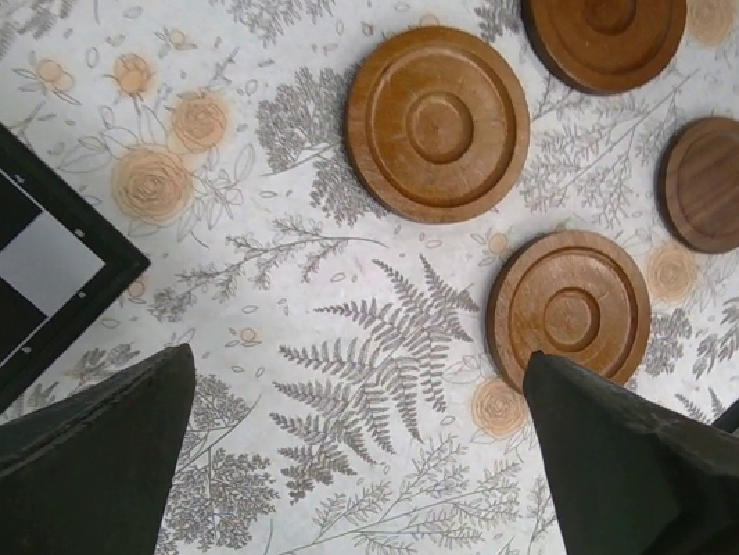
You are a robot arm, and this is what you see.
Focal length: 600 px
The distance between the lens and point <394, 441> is 34.8 centimeters.
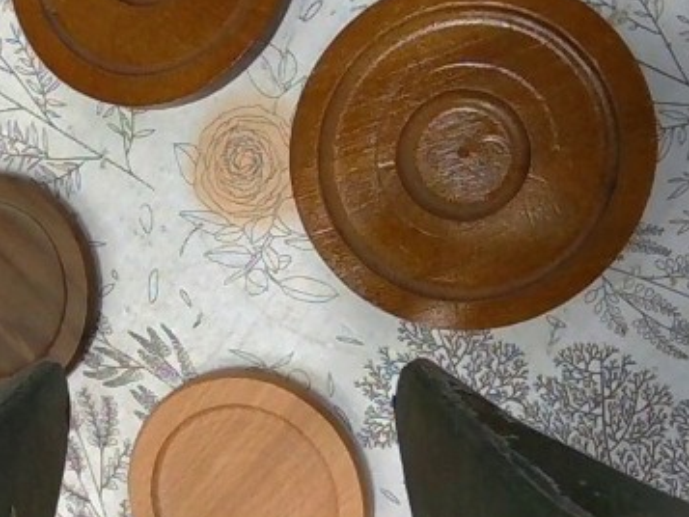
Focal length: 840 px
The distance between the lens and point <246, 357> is 29.5 centimeters.
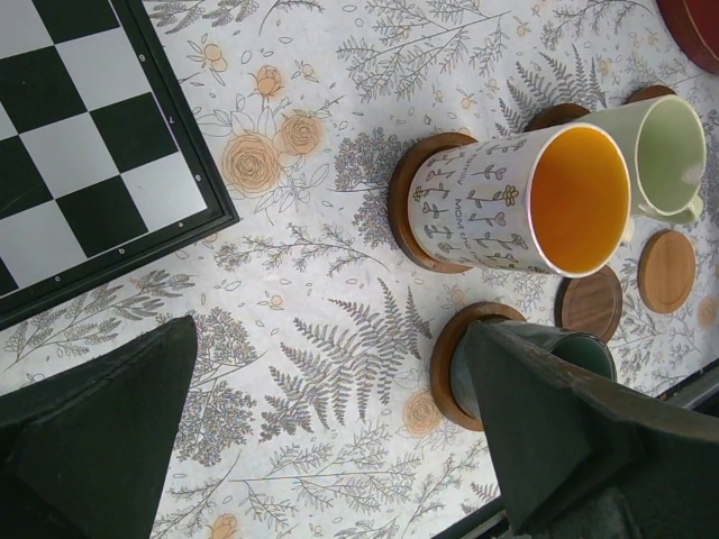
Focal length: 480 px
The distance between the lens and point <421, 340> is 39.0 centimeters.
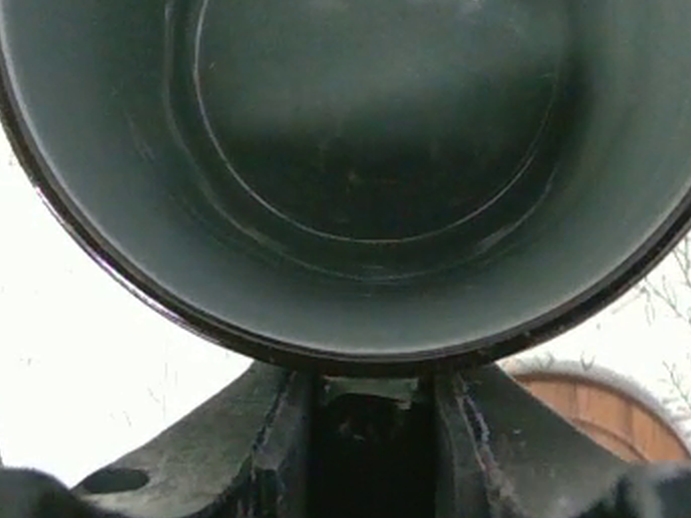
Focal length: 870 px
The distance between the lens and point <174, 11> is 13.5 centimeters.
